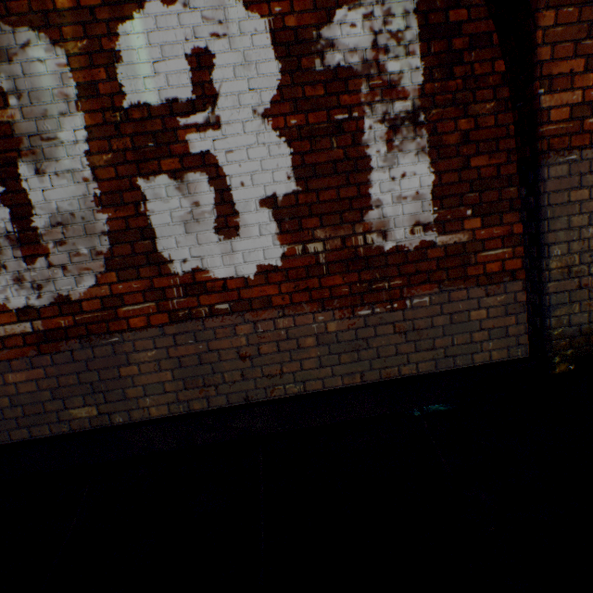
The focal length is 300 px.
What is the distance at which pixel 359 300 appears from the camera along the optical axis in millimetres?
2354

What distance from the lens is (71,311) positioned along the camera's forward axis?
2.24 metres

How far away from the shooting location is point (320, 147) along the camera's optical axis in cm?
219

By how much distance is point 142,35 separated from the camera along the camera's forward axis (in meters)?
2.03

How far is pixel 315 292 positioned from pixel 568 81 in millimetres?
2217

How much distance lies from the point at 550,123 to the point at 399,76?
42.7 inches

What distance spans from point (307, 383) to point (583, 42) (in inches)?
118

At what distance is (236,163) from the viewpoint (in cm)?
217

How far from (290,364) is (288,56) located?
227 centimetres

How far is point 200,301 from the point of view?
2.28 meters

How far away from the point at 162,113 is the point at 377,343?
2.34 metres

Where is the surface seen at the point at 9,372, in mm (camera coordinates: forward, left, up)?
(2271, 2197, -579)

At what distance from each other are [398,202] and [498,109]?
1.00 meters

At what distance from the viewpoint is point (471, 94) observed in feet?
7.22

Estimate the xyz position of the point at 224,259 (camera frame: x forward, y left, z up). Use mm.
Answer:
(2254, 546, 278)

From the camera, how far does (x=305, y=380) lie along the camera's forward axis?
2.41 metres

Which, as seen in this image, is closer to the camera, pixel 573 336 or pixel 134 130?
pixel 134 130

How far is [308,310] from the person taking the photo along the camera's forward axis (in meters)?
2.34

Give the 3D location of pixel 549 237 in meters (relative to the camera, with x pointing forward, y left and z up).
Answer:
(2.17, -1.86, 0.43)

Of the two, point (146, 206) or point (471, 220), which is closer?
point (146, 206)
